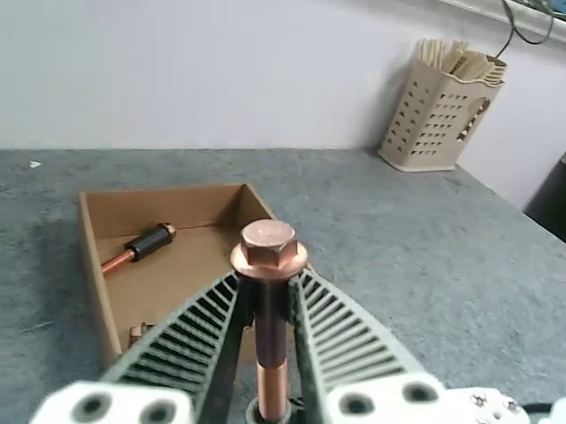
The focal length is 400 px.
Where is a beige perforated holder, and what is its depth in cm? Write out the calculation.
Location: (447, 106)
Endpoints: (418, 171), (456, 78)
Size in the image = sqrt((456 - 418)^2 + (171 - 78)^2) = 100 px
Actual size ≈ 15.6 cm
Depth = focal length * actual size / size in the image = 400 * 15.6 / 100 = 62.4 cm
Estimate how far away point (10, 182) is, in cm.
37.7
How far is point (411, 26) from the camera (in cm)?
56.9
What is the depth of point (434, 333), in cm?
36.4
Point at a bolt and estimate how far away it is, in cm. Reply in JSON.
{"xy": [270, 256], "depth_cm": 10.6}
